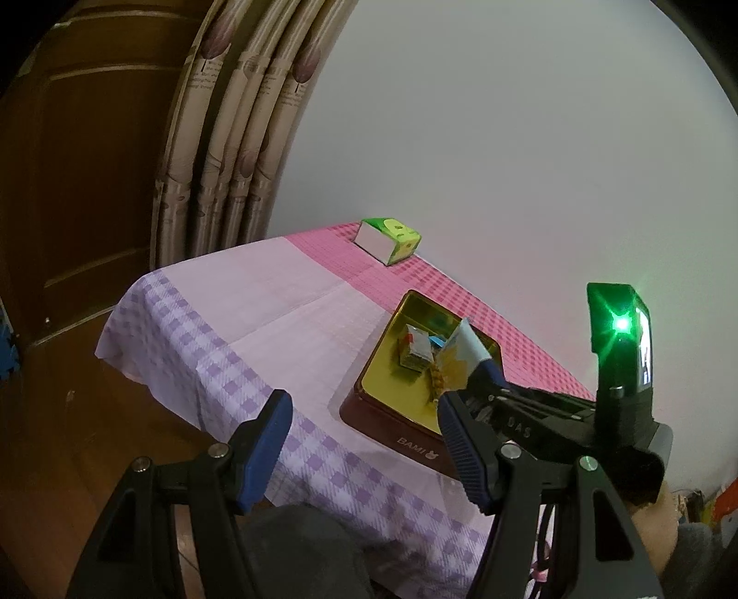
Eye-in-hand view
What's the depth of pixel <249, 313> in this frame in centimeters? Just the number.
32.2
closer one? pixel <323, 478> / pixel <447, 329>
pixel <323, 478>
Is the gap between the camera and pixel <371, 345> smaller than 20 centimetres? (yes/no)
No.
